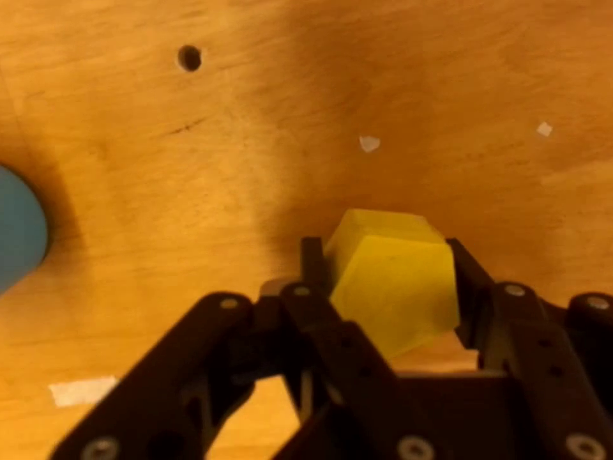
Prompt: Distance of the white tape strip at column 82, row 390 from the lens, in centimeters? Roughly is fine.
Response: 23 centimeters

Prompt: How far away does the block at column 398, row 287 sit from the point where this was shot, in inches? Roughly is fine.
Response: 6 inches

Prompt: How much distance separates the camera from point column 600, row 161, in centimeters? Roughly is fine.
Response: 17 centimeters

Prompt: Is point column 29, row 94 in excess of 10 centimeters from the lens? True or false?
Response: true

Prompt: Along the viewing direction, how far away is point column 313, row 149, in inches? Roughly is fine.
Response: 7 inches

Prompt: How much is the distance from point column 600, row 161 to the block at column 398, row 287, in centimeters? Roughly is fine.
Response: 10 centimeters

